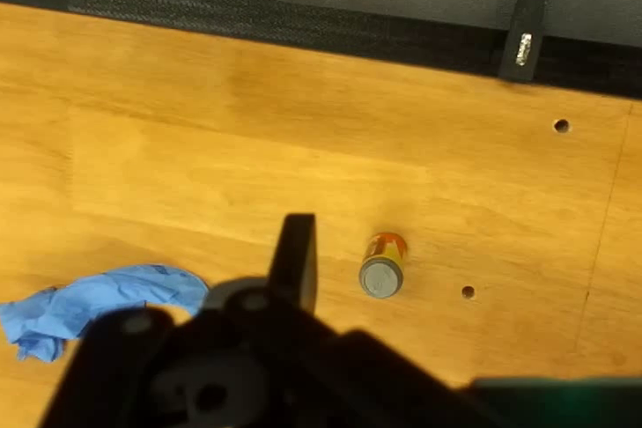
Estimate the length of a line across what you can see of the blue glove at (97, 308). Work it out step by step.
Physical span: about 14.6 cm
Endpoints: (7, 338), (197, 277)
Span in pixels = sqrt((197 - 7)^2 + (338 - 277)^2) = 200 px
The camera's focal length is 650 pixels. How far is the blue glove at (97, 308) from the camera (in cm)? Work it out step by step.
Depth = focal length * physical span / span in pixels = 650 * 14.6 / 200 = 47.5 cm
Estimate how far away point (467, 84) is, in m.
0.44
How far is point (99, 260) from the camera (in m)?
0.51
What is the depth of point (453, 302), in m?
0.47
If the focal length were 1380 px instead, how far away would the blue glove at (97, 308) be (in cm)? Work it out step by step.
Depth = focal length * physical span / span in pixels = 1380 * 14.6 / 200 = 100.7 cm
